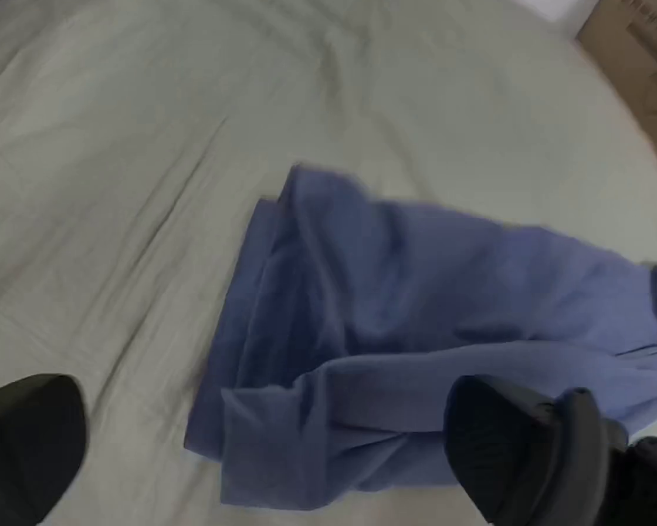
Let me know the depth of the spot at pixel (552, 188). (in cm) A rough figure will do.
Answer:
29 centimetres
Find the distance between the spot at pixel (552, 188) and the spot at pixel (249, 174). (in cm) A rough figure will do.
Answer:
30 centimetres
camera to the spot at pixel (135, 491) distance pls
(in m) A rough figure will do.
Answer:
0.11 metres
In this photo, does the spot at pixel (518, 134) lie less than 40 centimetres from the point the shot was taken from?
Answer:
Yes
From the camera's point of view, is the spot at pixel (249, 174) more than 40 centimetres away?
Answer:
No
